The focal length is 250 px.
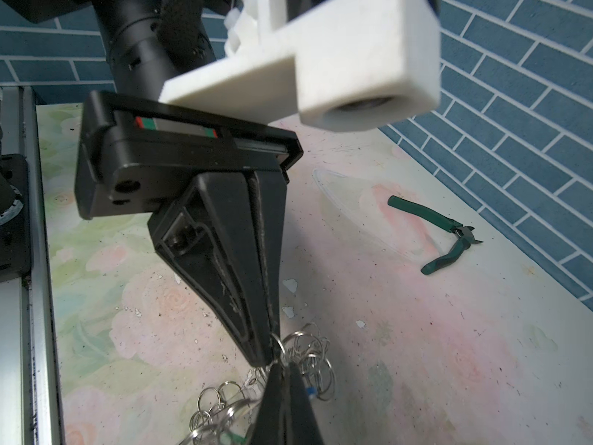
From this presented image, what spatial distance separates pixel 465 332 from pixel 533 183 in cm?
32.8

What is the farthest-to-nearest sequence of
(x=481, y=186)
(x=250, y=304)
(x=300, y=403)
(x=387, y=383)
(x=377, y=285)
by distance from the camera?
(x=481, y=186) → (x=377, y=285) → (x=387, y=383) → (x=250, y=304) → (x=300, y=403)

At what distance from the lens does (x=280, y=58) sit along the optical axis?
66mm

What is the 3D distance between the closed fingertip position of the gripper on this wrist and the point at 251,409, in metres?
0.19

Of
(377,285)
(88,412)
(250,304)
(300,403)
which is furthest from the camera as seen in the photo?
(377,285)

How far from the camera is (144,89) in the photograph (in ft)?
0.36

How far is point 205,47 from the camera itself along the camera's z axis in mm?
134

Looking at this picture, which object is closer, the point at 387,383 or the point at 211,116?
the point at 211,116

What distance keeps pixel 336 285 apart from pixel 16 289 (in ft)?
1.21

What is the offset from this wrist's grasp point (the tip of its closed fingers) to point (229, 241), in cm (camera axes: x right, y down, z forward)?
(-2.0, -4.7, 0.5)

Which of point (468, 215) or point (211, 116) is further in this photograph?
point (468, 215)

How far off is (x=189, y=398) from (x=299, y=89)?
0.27 metres

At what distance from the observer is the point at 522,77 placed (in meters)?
0.48

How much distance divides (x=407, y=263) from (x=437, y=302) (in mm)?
64

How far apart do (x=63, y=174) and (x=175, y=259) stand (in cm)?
37.4

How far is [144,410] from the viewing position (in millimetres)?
214

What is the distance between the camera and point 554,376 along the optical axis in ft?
1.15

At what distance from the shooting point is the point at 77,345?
0.23 meters

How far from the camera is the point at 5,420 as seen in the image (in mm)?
187

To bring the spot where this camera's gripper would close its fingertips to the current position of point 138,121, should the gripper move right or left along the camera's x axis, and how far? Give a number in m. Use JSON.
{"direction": "left", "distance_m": 0.047}

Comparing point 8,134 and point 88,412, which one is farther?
point 8,134

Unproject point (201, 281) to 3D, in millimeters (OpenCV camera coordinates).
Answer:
(-48, 28, 122)

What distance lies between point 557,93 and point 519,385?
1.444ft

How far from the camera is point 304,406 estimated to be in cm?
6.9

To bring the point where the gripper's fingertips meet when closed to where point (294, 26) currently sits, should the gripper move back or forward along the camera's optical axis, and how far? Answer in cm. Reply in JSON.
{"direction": "back", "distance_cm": 2.9}

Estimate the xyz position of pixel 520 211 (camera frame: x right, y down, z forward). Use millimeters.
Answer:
(441, -21, 527)

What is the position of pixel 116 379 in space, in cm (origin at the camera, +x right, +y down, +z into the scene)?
(-17.2, 13.9, 22.3)
